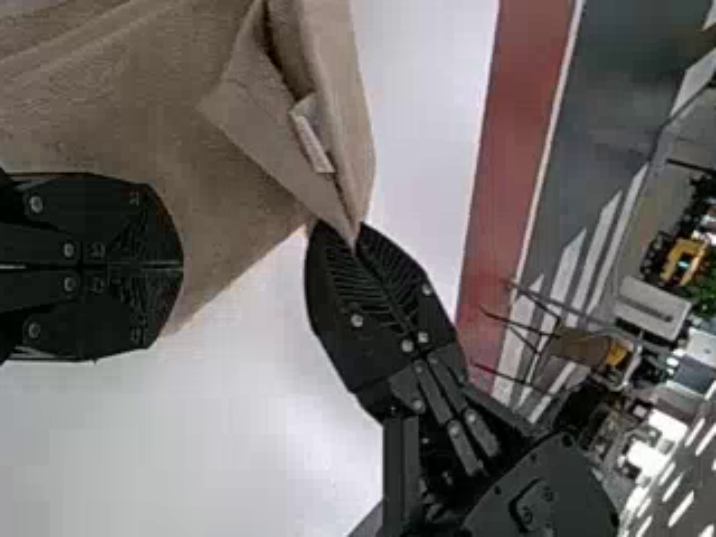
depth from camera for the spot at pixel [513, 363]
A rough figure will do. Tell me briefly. Depth: 4.6 m.
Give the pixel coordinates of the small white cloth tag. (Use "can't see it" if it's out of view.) [312, 135]
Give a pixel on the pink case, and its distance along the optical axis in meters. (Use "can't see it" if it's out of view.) can't see it
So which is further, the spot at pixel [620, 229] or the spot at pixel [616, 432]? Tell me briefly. My answer is the spot at pixel [616, 432].
